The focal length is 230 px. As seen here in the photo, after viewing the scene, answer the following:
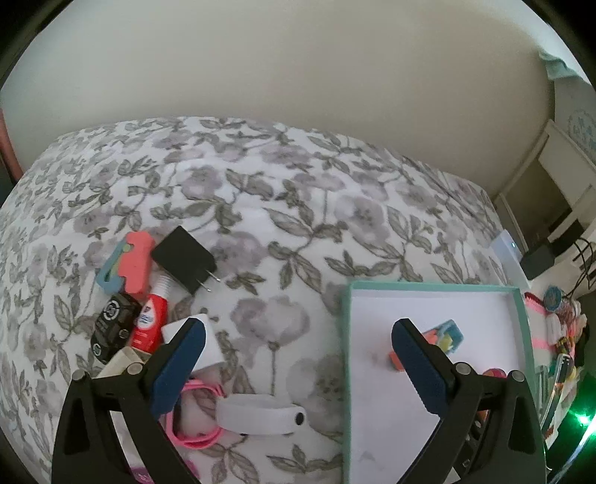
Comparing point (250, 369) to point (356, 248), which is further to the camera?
point (356, 248)

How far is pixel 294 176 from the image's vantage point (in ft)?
0.929

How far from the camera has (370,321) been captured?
0.638 feet

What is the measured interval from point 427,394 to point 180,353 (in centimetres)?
9.9

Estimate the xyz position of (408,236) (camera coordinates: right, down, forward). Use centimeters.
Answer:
(13.8, -2.4, 25.8)

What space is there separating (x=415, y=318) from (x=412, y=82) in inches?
15.15

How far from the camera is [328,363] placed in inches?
6.85

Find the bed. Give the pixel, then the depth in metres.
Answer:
(283, 194), 0.258 metres

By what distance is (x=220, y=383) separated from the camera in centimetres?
15.4

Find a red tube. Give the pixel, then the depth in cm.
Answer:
(149, 322), 15.1 cm

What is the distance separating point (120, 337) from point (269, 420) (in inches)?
5.59

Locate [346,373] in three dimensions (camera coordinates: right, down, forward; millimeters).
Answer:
(36, 86, 149)

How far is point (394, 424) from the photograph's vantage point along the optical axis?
0.145m

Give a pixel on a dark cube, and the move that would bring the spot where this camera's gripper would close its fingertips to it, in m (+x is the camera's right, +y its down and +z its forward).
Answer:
(113, 328), offset (-0.151, 0.025, 0.007)

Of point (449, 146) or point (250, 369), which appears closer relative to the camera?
point (250, 369)

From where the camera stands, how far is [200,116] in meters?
0.376

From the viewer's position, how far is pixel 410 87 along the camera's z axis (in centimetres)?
28.6

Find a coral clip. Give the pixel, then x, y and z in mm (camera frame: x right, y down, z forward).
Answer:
(128, 264), at (-158, 8, 172)

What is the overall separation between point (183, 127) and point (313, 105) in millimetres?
240

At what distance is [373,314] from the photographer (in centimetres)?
19.8

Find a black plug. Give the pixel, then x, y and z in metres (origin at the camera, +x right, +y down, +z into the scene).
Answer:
(184, 259), at (-0.096, 0.003, 0.178)

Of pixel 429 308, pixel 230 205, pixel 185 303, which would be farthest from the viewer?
pixel 230 205

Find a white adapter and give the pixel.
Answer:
(208,348)
